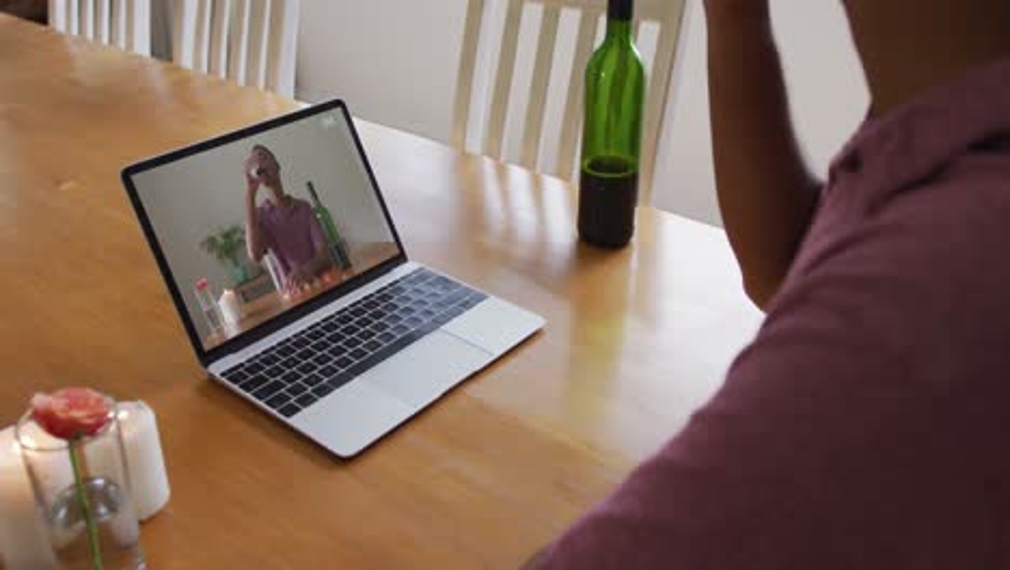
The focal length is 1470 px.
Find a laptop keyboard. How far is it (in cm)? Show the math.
Location: (350, 342)
Edges: (244, 391), (465, 286)
Size in the image = √((465 − 244)² + (391 − 286)²) = 245 px
True size ≈ 22.8 cm
Depth = focal length × true size ÷ size in the image = 1470 × 22.8 ÷ 245 = 136.8 cm
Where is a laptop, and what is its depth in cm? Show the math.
Location: (309, 279)
Edges: (154, 158), (443, 391)
Size in the image = √((443 − 154)² + (391 − 158)²) = 371 px
True size ≈ 34.5 cm
Depth = focal length × true size ÷ size in the image = 1470 × 34.5 ÷ 371 = 136.7 cm
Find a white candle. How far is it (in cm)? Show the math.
Location: (143, 458)
Edges: (134, 402), (154, 514)
Size in the image = √((154 − 134)² + (514 − 402)²) = 114 px
True size ≈ 9.1 cm
Depth = focal length × true size ÷ size in the image = 1470 × 9.1 ÷ 114 = 117.3 cm
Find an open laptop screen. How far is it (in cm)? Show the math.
Location: (262, 221)
Edges: (158, 260), (372, 180)
Size in the image = √((372 − 158)² + (260 − 180)²) = 228 px
True size ≈ 21.3 cm
Depth = focal length × true size ÷ size in the image = 1470 × 21.3 ÷ 228 = 137.3 cm
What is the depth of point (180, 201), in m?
1.320
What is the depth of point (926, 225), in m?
0.840
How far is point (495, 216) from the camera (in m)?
1.650
